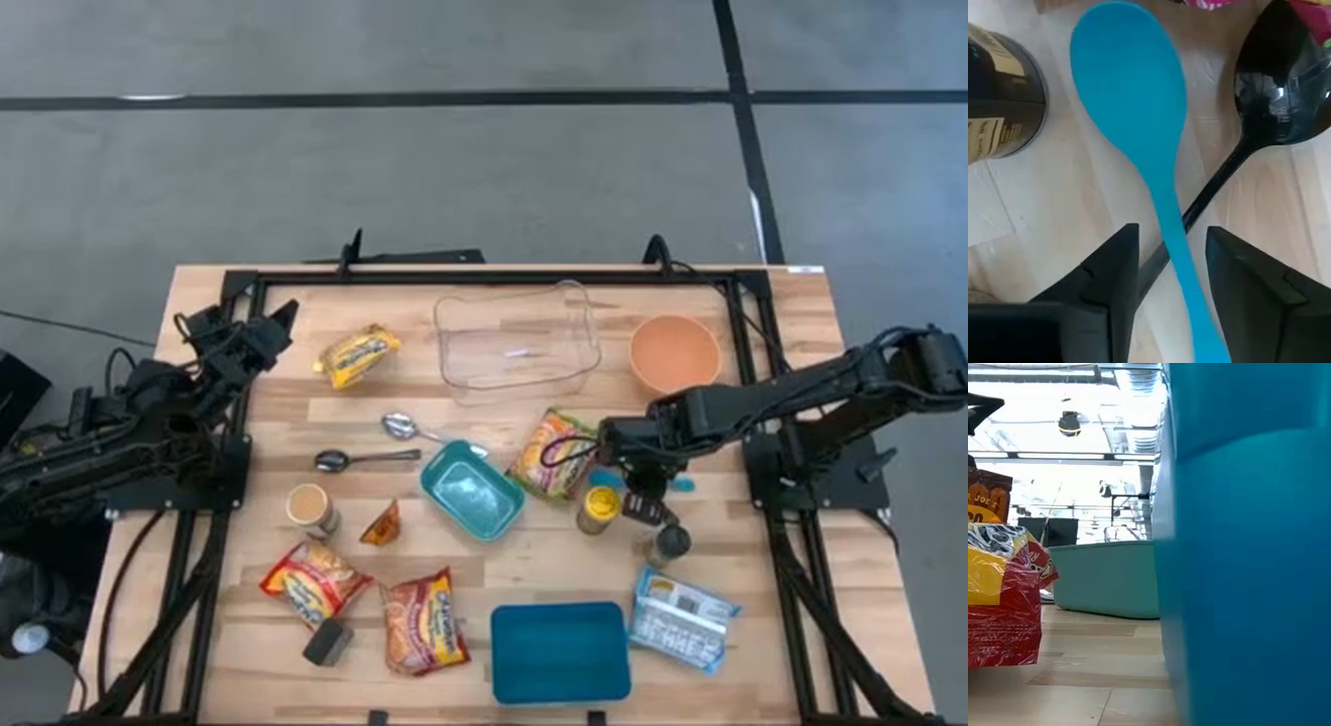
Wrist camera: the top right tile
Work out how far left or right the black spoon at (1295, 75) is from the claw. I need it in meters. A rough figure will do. It's 0.04 meters to the right.
